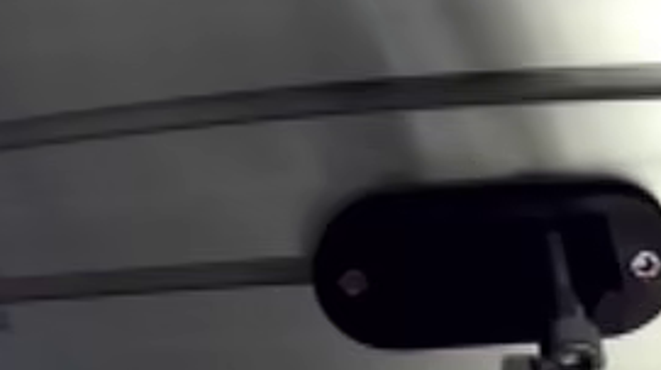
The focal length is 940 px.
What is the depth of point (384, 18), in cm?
23.8
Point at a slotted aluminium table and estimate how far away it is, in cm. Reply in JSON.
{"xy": [393, 8], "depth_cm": 23.7}
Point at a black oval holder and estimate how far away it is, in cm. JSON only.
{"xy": [418, 273], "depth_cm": 25.7}
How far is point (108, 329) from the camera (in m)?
0.279
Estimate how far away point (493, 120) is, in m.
0.250
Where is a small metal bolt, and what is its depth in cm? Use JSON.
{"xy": [567, 315], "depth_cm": 23.1}
